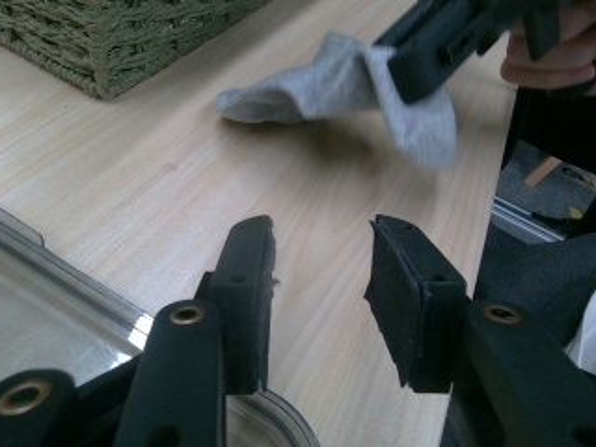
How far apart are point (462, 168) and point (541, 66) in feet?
0.214

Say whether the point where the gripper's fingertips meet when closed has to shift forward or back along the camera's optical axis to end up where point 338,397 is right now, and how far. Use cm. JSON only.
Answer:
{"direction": "forward", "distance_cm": 3.0}

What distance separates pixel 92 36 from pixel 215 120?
2.66 inches

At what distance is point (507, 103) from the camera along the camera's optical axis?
31.3 centimetres

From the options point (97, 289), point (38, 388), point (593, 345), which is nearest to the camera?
point (38, 388)

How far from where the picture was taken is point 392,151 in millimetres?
238

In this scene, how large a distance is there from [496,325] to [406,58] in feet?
0.397

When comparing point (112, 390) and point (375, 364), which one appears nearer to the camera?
point (112, 390)

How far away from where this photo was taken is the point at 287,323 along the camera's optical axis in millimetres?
156

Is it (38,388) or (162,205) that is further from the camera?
(162,205)

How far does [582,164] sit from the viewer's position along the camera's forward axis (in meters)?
1.302

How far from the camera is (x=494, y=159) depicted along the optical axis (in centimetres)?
26.2

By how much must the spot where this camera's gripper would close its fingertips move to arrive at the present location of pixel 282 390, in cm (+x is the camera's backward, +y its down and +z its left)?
(-2.6, 5.1, 1.1)

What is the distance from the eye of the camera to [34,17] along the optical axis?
0.182 m

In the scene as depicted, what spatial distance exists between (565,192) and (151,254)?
160.5 centimetres

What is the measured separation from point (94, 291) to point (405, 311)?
0.114 m

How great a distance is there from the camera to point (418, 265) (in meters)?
0.077

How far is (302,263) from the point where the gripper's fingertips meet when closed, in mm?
62

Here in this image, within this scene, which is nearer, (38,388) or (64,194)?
(38,388)

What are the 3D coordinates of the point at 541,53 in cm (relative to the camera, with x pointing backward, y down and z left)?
(-17.9, -7.5, -10.6)

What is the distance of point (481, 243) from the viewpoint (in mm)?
213

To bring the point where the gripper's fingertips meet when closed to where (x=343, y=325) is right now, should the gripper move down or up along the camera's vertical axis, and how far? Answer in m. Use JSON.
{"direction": "down", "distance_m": 0.033}

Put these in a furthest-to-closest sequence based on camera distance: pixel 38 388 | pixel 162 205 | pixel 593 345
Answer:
pixel 593 345
pixel 162 205
pixel 38 388

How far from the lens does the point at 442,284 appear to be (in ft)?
0.235

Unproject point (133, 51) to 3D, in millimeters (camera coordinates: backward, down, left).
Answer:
(-199, -87, 83)

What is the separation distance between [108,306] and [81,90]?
0.123m

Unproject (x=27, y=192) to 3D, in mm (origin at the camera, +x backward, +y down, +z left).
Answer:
(-159, -12, 110)
